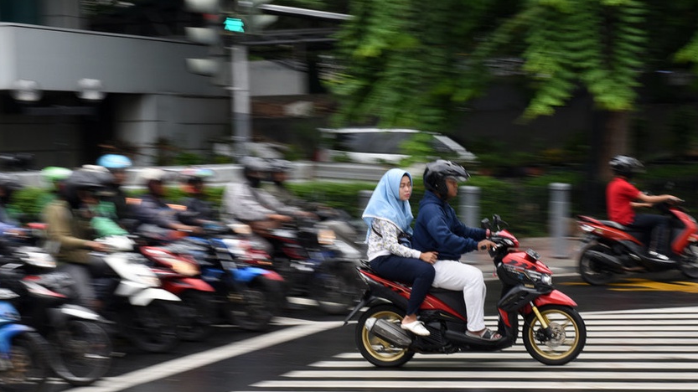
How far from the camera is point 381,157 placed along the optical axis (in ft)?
66.9

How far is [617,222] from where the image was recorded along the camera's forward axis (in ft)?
41.6

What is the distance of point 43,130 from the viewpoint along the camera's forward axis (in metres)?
22.9

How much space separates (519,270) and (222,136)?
16534 mm

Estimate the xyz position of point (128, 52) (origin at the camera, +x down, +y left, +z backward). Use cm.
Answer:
(-313, 480, -2204)

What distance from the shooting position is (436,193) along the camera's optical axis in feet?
27.0

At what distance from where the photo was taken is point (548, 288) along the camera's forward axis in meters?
8.05

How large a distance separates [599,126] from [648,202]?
527cm

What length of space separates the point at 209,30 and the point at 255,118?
1323 centimetres

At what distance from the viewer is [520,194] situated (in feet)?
54.8

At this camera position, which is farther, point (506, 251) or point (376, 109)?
point (376, 109)

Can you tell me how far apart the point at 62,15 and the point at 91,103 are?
80.8 inches

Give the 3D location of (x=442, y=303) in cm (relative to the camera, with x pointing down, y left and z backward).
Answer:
(87, -75, -816)

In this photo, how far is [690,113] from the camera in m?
21.5

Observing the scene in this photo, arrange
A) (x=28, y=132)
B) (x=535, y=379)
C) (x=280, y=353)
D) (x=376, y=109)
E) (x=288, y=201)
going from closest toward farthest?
(x=535, y=379) → (x=280, y=353) → (x=288, y=201) → (x=376, y=109) → (x=28, y=132)

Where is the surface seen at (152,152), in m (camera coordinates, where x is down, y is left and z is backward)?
(-0.91, 4.15, -21.41)

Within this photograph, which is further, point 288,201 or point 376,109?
point 376,109

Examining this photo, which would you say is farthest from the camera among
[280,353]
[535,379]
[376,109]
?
[376,109]

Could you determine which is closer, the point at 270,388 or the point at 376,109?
the point at 270,388

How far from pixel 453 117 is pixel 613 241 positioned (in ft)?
13.8

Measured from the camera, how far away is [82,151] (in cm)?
2423

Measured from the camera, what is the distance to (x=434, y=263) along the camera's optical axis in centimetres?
816

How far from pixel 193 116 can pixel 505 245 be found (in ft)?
52.6
